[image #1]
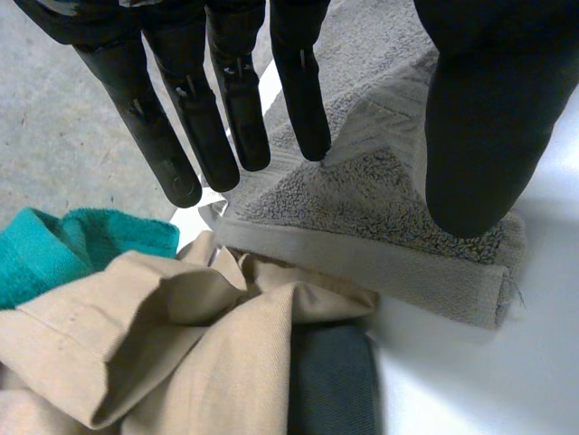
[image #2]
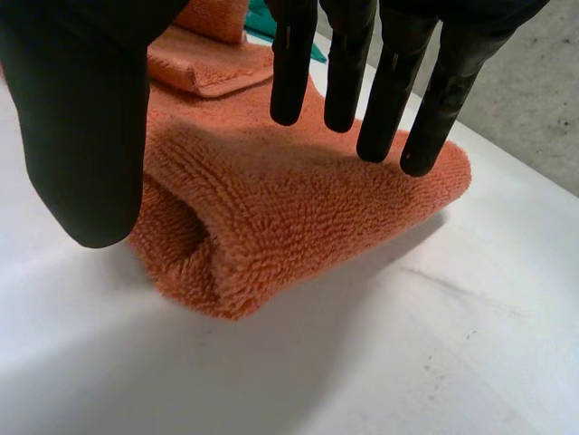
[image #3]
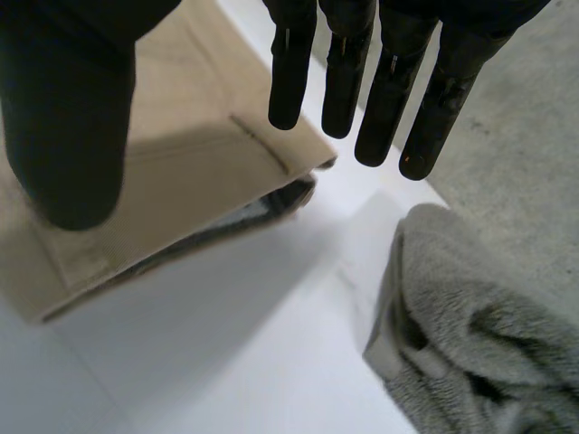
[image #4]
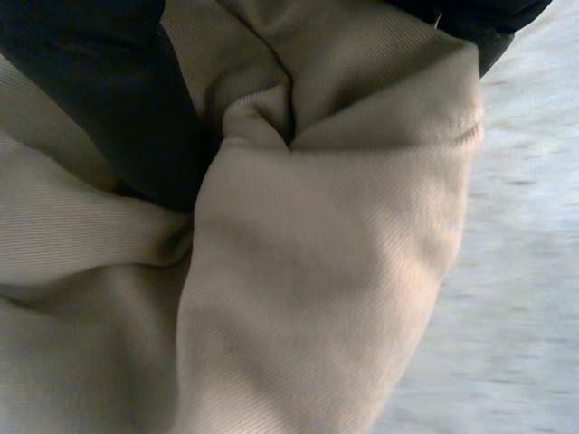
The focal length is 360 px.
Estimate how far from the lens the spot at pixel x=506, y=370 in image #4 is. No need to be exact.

I'd say 15 inches.

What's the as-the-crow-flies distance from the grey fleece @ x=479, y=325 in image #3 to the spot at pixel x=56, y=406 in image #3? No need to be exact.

Roughly 7 inches.

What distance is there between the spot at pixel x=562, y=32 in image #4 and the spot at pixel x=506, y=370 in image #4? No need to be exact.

Roughly 21 inches in a straight line.

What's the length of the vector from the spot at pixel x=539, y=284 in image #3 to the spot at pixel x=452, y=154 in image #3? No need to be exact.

Just about 10 inches.

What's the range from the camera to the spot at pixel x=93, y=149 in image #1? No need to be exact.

23 inches.

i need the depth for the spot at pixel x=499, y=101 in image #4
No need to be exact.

Somewhere near 21 inches.

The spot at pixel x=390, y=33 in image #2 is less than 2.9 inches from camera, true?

No.

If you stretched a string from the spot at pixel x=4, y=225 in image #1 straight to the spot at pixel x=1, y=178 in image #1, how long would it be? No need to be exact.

roughly 3 inches

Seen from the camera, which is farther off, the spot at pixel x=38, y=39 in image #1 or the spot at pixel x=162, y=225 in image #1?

The spot at pixel x=38, y=39 in image #1.

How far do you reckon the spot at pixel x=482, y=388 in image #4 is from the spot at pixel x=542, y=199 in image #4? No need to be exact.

Looks like 10 inches.

